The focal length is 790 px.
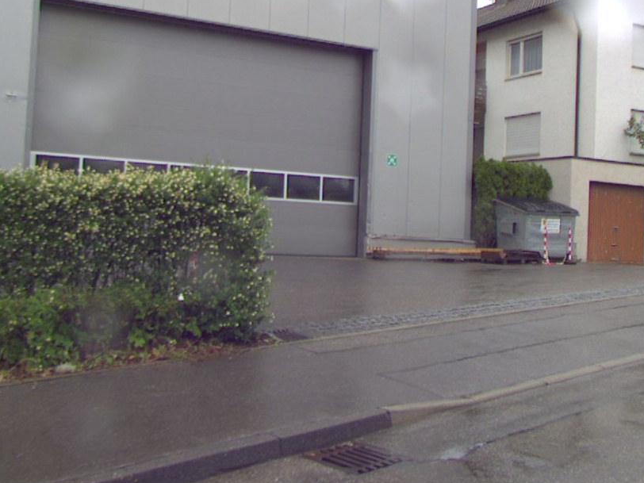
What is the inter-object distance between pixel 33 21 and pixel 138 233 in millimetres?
10385

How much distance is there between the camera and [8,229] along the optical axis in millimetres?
6436

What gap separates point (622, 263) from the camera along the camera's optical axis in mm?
18889

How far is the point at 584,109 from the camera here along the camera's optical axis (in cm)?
2556

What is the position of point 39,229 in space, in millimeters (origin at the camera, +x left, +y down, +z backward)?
(2410, -96, -6591)

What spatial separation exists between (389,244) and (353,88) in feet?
12.6

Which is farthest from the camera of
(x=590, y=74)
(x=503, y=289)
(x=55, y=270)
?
(x=590, y=74)

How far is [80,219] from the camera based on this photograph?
21.9ft

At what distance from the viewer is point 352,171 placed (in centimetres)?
1950

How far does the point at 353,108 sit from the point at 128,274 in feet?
42.6

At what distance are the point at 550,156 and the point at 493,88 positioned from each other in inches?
321

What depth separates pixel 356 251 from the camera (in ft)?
64.3

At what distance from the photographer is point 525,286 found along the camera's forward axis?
1293 centimetres

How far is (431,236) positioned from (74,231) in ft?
46.8

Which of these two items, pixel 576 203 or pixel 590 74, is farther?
pixel 590 74

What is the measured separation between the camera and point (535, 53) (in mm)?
28118

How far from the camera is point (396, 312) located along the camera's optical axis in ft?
31.6

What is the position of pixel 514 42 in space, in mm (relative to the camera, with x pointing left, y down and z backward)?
(-7034, -7044, -28825)

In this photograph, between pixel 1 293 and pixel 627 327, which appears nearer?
pixel 1 293

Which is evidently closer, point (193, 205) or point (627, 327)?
point (193, 205)

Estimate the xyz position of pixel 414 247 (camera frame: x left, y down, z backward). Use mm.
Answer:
(-2146, 125, -18549)

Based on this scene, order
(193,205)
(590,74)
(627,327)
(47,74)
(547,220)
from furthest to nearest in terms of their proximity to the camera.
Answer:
(590,74), (547,220), (47,74), (627,327), (193,205)

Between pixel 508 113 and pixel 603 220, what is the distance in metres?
7.81
